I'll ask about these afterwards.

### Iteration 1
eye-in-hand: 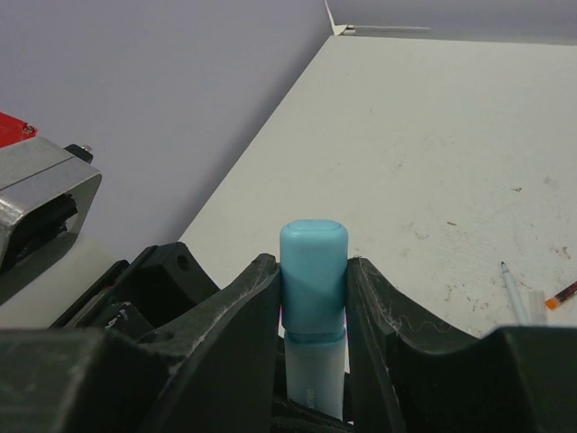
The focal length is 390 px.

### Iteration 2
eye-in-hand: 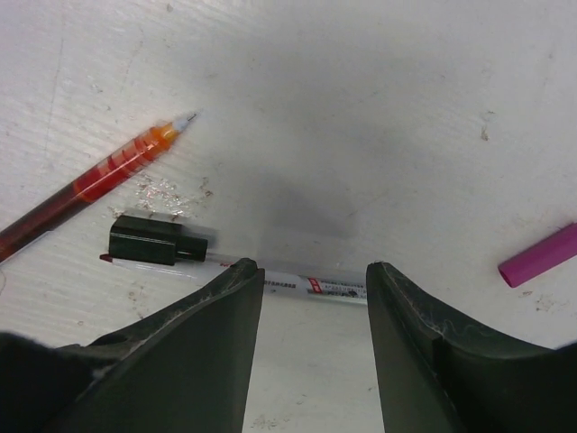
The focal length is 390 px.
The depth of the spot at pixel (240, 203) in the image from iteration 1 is 649mm.

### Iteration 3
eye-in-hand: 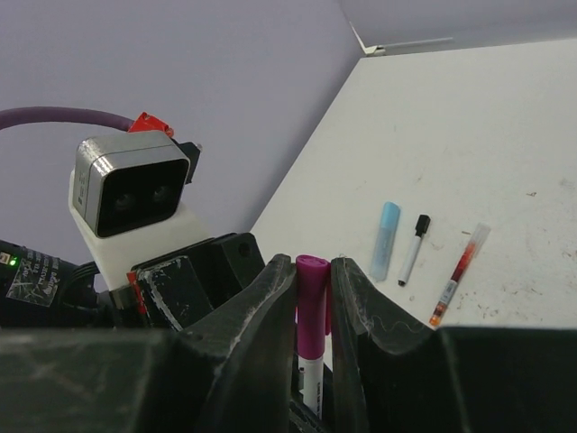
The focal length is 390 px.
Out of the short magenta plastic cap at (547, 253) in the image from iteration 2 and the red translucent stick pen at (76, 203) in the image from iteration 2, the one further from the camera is the short magenta plastic cap.
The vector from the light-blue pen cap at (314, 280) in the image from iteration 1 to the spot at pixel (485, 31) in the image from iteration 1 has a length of 737mm.
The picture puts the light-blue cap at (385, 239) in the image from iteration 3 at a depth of 544mm.
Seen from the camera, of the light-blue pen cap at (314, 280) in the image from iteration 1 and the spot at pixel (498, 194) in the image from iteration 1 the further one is the spot at pixel (498, 194) in the image from iteration 1.
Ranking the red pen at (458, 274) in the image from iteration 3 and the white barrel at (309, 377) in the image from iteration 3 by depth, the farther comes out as the red pen.
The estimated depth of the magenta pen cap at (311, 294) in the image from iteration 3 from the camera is 144mm.
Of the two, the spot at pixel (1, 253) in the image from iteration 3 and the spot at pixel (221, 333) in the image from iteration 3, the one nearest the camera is the spot at pixel (221, 333) in the image from iteration 3.
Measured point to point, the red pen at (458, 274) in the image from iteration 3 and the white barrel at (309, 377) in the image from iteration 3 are 363mm apart.
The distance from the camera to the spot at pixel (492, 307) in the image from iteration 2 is 182mm.
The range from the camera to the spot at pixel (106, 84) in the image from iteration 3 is 574mm.
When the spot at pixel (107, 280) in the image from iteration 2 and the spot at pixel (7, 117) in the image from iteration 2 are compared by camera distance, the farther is the spot at pixel (107, 280) in the image from iteration 2.
